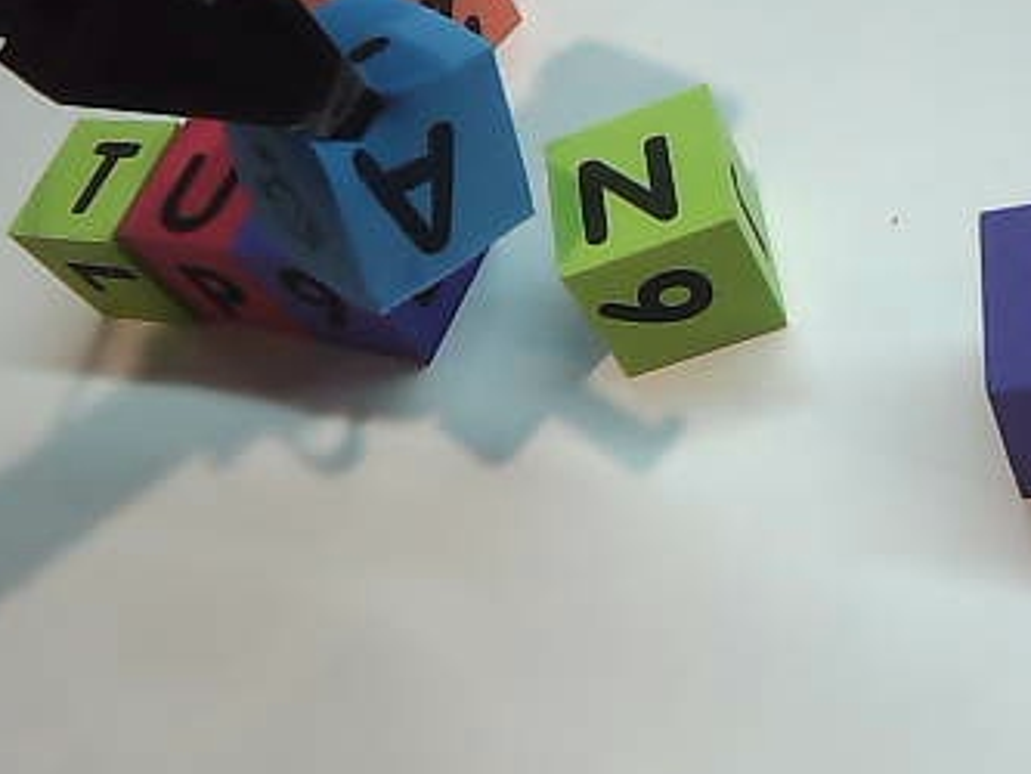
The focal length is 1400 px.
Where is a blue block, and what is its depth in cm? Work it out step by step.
Position in the image: (382, 212)
Edge pixels: (274, 231), (493, 59)
Apparent size = √((493 - 274)² + (231 - 59)²) = 278 px
Real size ≈ 7.0 cm
Distance = focal length · real size / apparent size = 1400 · 7.0 / 278 = 35.3 cm
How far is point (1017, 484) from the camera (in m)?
0.338
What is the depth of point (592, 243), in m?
0.372
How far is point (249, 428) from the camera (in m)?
0.461
